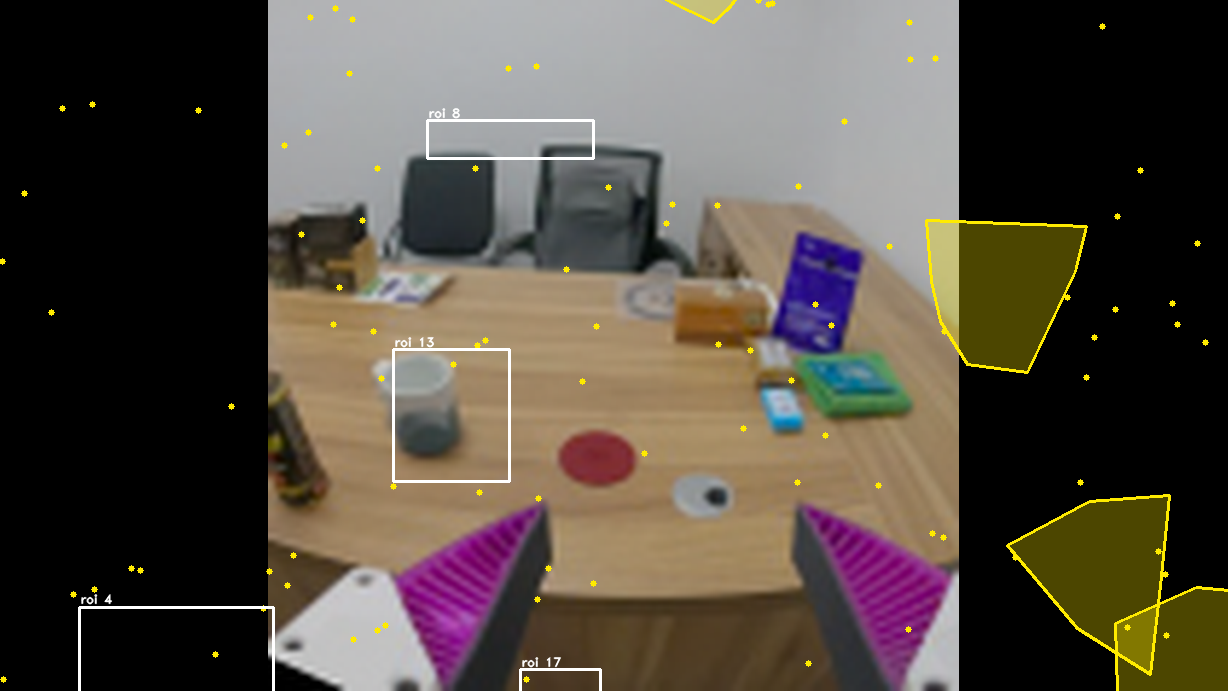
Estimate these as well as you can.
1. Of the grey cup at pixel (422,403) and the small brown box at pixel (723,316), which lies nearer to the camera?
the grey cup
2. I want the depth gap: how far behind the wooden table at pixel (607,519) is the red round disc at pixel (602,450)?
91 millimetres
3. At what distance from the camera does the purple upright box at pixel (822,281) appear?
783 millimetres
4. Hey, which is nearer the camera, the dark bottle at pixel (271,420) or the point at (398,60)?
the dark bottle at pixel (271,420)
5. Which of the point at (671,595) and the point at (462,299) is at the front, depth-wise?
the point at (671,595)
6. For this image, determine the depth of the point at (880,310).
1006 millimetres
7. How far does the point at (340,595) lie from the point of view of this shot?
87 millimetres
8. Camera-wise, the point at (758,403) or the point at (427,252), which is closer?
the point at (758,403)
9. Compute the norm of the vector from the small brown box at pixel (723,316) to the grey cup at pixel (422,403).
495 millimetres
